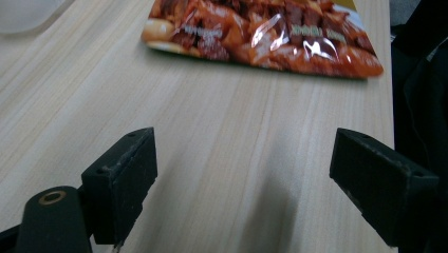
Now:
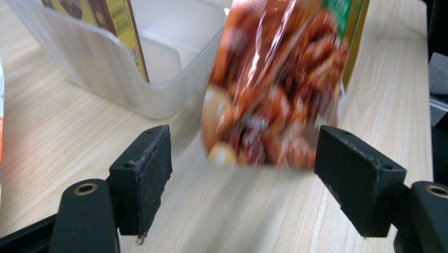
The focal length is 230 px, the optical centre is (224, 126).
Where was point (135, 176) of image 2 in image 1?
on the gripper
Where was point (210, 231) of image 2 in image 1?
hidden
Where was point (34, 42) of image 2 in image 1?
out of view
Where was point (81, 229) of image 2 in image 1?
on the gripper
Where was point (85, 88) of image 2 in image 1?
out of view
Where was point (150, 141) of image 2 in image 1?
on the gripper
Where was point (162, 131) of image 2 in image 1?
on the gripper
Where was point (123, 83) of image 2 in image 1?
out of view
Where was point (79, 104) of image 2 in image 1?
out of view
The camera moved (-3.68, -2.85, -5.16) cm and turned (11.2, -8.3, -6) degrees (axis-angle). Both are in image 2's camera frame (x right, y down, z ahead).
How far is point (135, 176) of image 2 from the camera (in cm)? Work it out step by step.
In image 1: it moves with the camera, so can't triangulate
Depth ~ 6.7 cm
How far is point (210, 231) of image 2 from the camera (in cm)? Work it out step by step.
In image 1: hidden, so can't triangulate
Depth ~ 16.1 cm
